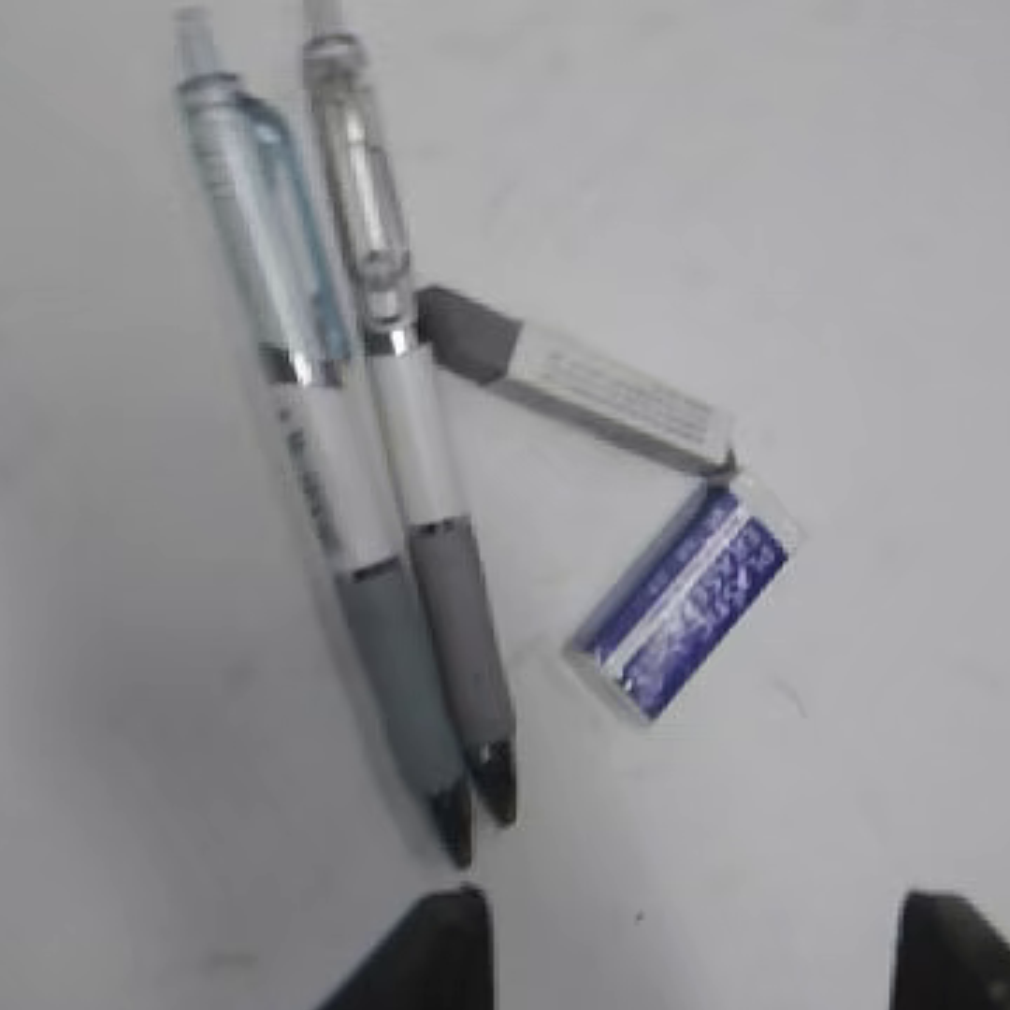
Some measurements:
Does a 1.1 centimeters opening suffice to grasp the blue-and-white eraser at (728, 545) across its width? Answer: No
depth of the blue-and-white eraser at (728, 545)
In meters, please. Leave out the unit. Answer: 0.254
